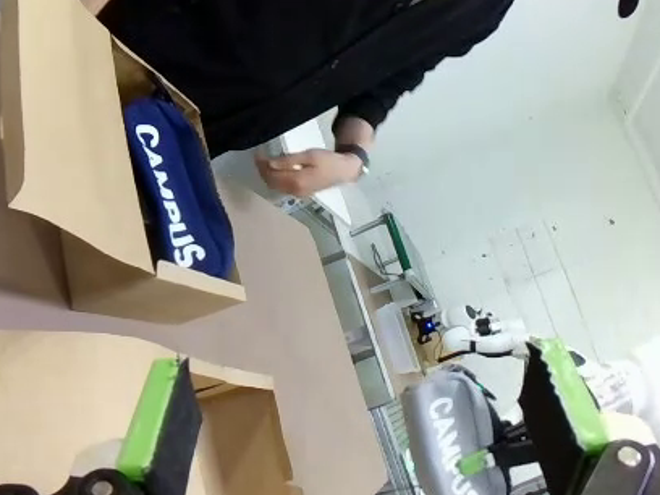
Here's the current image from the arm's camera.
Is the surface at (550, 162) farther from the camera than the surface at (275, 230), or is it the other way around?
The surface at (550, 162).
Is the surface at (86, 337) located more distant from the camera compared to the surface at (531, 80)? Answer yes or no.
No.
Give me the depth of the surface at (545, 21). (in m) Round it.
Approx. 3.1 meters.
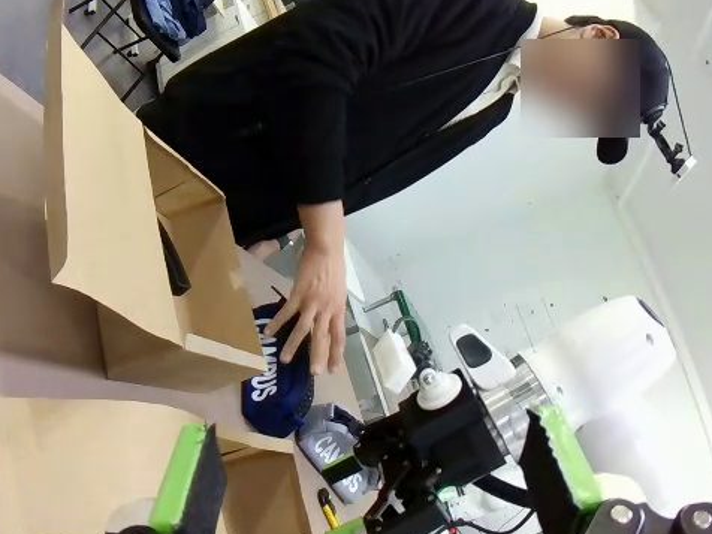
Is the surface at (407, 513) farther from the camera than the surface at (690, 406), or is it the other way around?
The surface at (690, 406).
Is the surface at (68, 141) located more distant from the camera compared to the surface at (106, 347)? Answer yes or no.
No.
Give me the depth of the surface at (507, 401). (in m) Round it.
Approx. 0.4 meters.
